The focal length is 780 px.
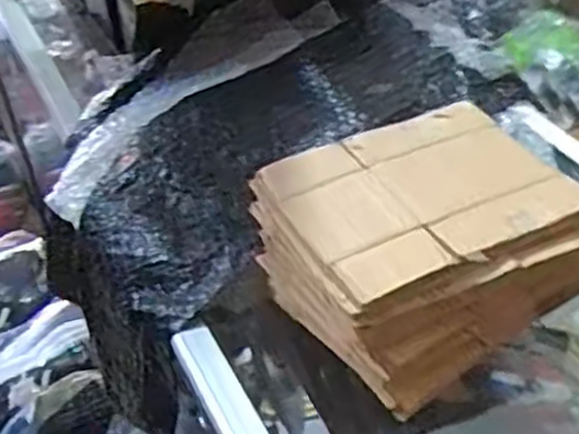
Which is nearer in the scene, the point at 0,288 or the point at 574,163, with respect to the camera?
the point at 574,163

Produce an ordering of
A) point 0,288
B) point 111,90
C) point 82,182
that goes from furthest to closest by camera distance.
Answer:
point 0,288
point 111,90
point 82,182

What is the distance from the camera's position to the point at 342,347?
1.774 ft

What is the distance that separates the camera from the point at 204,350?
596mm

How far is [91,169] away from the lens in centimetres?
73.0

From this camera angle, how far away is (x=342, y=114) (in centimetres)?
73.5

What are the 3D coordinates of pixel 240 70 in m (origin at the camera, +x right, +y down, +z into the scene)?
(-0.049, -0.146, 0.780)

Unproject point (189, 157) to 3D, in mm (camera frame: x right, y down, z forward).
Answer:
(-91, -54, 712)

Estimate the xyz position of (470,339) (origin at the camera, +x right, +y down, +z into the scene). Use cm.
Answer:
(12.7, 8.6, 54.9)

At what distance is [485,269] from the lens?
1.736ft

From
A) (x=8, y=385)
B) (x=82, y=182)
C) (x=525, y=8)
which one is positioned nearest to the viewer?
(x=82, y=182)

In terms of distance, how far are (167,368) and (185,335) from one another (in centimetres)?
7.1

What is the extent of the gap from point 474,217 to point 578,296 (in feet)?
0.400

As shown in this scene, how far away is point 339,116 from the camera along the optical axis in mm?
732

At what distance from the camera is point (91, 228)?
27.31 inches

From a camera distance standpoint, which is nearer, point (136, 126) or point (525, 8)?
point (136, 126)

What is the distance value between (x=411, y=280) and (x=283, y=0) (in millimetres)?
469

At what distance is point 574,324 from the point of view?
79.9cm

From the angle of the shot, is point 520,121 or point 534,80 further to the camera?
point 534,80

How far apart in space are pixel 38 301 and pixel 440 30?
2.871 ft

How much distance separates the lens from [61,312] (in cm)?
130.4

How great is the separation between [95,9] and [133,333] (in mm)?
510

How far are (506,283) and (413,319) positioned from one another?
0.075m
